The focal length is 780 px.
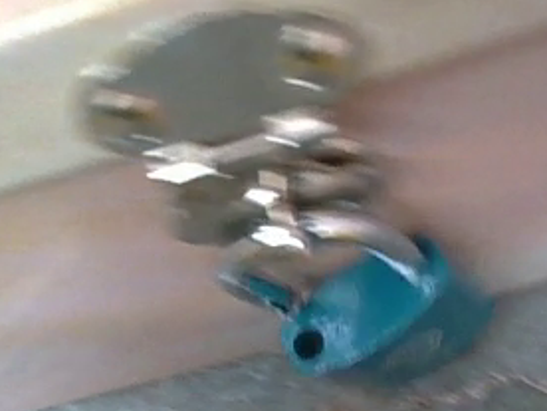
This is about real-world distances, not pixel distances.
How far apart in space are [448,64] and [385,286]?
0.036m

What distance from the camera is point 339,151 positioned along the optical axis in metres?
0.076

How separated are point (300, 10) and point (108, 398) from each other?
0.310ft

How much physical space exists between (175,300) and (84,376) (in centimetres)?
3.0

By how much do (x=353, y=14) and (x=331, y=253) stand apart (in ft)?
0.125

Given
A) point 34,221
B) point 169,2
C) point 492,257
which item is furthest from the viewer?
point 492,257

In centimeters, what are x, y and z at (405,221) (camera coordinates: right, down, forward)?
(1.6, 0.2, 9.6)

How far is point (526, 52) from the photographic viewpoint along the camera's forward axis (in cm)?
7.2

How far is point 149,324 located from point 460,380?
5.1 cm

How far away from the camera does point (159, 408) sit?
132mm

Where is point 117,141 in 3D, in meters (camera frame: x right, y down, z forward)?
(-0.013, -0.005, 0.068)

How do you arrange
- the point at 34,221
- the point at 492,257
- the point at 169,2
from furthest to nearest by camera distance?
the point at 492,257, the point at 34,221, the point at 169,2

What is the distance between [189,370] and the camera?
0.133m

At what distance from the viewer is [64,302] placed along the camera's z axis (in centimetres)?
10.1

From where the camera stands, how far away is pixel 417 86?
7.2cm

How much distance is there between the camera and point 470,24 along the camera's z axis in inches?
2.54

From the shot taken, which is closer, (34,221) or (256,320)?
(34,221)

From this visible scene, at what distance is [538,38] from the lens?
7.0 centimetres

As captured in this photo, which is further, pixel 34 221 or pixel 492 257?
pixel 492 257

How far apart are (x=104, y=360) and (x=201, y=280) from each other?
0.029 metres

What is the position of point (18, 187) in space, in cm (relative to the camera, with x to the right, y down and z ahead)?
(-2.4, -0.1, 7.6)

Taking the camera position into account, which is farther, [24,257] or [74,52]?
[24,257]

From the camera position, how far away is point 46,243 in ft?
0.286
